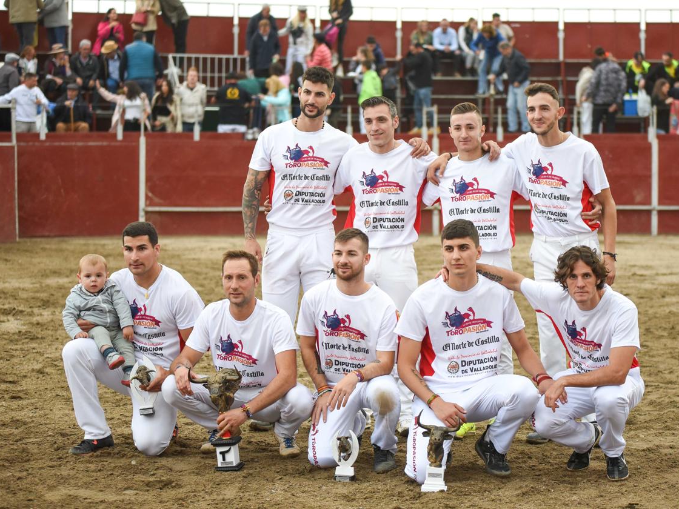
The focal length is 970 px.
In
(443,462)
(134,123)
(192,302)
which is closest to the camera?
(443,462)

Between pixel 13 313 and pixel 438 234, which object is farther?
pixel 438 234

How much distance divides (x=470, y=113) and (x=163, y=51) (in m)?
18.3

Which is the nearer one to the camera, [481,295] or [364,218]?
[481,295]

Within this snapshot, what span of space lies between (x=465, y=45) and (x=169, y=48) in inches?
284

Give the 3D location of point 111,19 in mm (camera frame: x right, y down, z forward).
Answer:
(-4880, -5036, 20747)

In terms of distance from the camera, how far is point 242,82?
759 inches

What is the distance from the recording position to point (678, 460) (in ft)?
19.6

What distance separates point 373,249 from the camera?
276 inches

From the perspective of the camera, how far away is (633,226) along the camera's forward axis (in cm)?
2033

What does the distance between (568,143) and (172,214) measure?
13803 mm

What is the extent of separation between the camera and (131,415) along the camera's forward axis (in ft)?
23.4

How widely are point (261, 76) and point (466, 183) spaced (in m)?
14.8

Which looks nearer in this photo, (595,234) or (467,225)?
(467,225)

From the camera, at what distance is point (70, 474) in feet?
18.8

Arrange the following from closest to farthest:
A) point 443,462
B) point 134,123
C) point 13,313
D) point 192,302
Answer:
point 443,462 < point 192,302 < point 13,313 < point 134,123

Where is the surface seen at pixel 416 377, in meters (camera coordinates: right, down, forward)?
(0.46, 0.74, 5.83)

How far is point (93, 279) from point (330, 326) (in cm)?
162

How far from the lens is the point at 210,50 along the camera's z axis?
2435 centimetres

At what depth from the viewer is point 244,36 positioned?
24444 mm

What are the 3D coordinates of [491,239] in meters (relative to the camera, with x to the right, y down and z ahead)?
(1.07, -0.10, 6.77)

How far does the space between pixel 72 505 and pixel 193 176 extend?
48.3 feet

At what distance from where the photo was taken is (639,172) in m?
20.0
